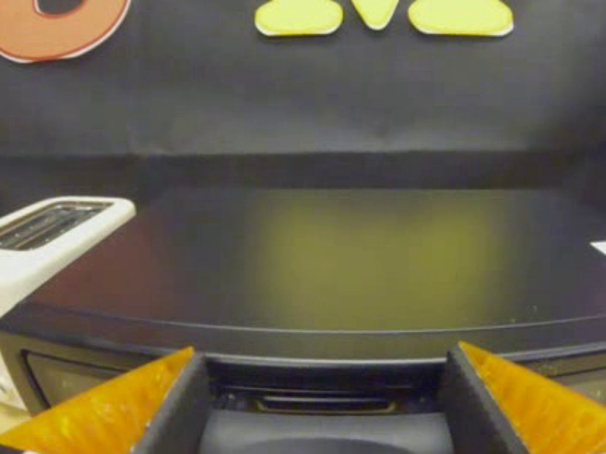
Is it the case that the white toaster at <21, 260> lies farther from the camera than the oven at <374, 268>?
yes
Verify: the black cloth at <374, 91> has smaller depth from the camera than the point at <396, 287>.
no
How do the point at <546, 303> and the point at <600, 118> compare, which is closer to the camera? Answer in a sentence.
Of the point at <546, 303> and the point at <600, 118>, the one in front from the camera's view is the point at <546, 303>.
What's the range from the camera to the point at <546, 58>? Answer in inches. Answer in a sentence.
In camera coordinates, the point at <546, 58> has a depth of 20.8in.
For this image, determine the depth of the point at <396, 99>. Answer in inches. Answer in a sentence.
Relative to the camera, the point at <396, 99> sits at a depth of 21.9in.
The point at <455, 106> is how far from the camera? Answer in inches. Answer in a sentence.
The point at <455, 106> lies at roughly 21.8in from the camera.
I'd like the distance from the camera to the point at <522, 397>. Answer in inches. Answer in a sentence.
The camera depth at the point at <522, 397> is 4.2in.
